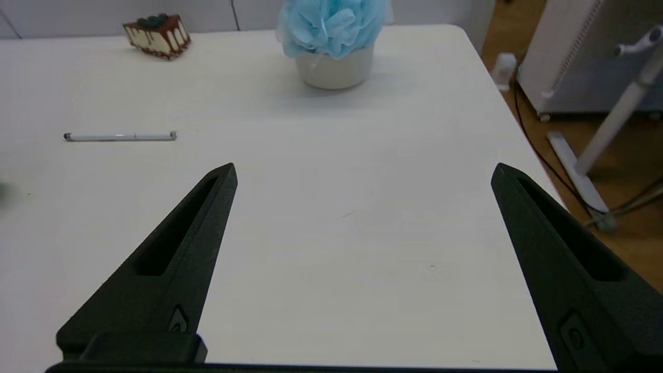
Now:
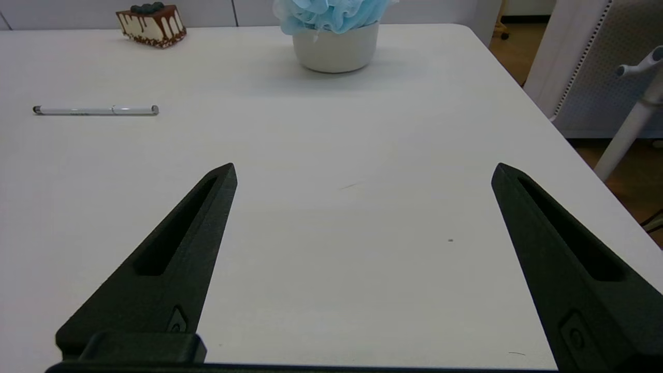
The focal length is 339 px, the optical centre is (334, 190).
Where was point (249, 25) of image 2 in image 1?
[251, 29]
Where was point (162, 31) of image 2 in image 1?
[168, 44]
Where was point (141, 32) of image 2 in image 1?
[148, 44]
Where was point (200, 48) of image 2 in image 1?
[205, 59]
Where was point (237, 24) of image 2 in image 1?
[239, 27]
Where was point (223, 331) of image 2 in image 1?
[256, 348]
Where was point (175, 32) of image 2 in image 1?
[180, 43]
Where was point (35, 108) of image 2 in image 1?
[66, 135]
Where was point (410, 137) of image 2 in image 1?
[403, 161]
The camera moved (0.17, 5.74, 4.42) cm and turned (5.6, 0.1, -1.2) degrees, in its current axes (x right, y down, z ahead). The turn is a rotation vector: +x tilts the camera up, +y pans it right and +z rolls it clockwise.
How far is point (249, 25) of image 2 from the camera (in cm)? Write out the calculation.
In image 1: (251, 29)
Lens distortion: small
Corrected for the turn = (251, 29) rotated by (-5.6, -0.1, 1.2) degrees = (257, 66)
Parallax in y = 66 − 25 = 41 px
Pixels from centre = 66 − 190 = -124 px
Depth = (focal length × move down − pixels from centre × move ahead) / parallax = (339 × 5.74 − (-124) × 4.42) / 41 = (1945.86 − (-548.08)) / 41 = 2493.94 / 41 = 60.8 cm
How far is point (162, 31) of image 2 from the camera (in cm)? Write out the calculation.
In image 1: (168, 44)
Lens distortion: small
Corrected for the turn = (168, 44) rotated by (-5.6, -0.1, 1.2) degrees = (176, 78)
Parallax in y = 78 − 31 = 47 px
Pixels from centre = 78 − 190 = -112 px
Depth = (focal length × move down − pixels from centre × move ahead) / parallax = (339 × 5.74 − (-112) × 4.42) / 47 = (1945.86 − (-495.04)) / 47 = 2440.9 / 47 = 51.9 cm
